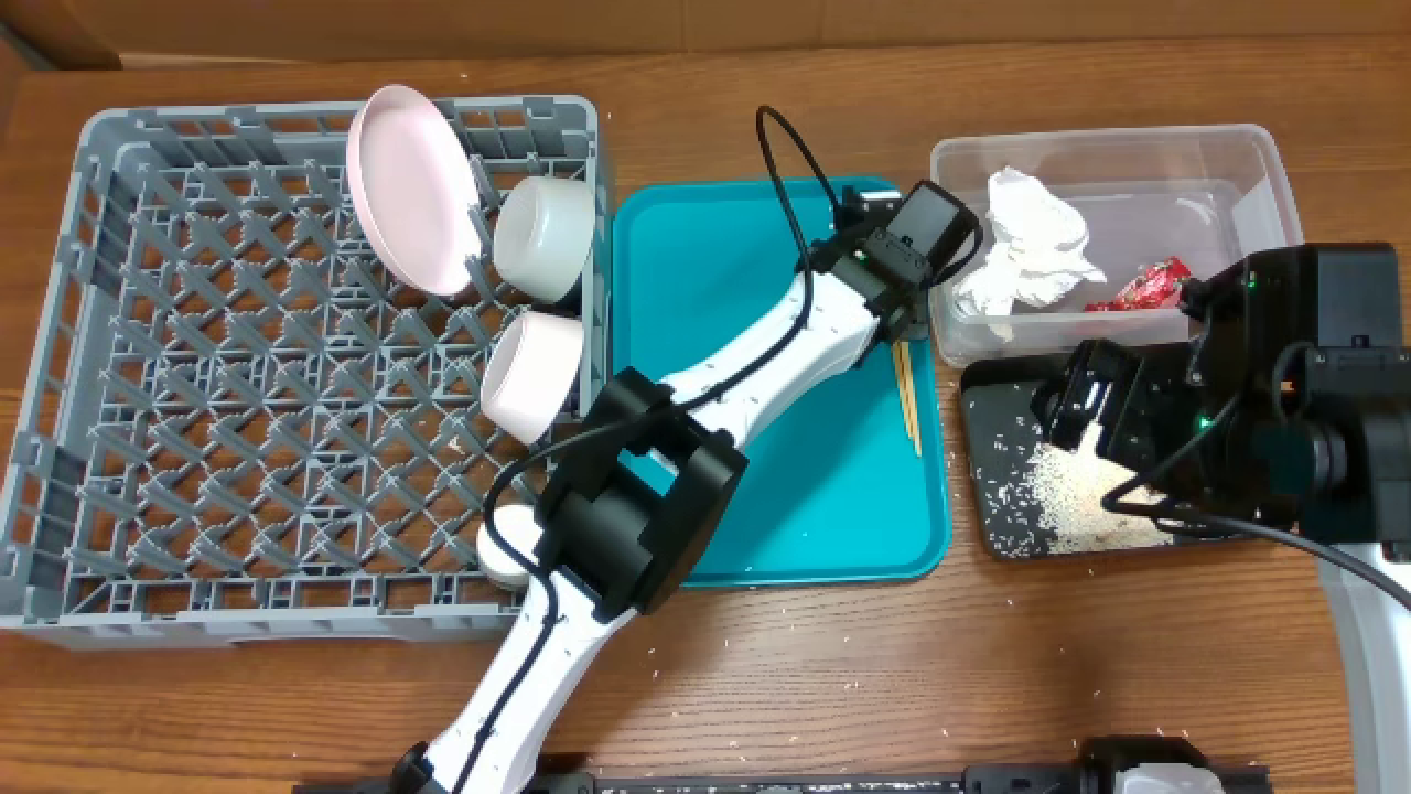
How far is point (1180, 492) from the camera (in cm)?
57.7
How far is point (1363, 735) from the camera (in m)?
0.42
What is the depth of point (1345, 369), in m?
0.46
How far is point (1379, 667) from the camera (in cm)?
40.4
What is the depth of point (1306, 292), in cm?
46.7
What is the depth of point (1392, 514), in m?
0.39
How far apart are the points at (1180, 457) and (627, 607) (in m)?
0.32
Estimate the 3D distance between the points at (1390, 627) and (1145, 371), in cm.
20.6
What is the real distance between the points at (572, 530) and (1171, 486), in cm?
34.5
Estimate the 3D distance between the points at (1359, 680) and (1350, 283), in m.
0.17
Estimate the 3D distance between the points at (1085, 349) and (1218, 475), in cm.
10.3
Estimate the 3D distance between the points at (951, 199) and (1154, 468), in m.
0.26
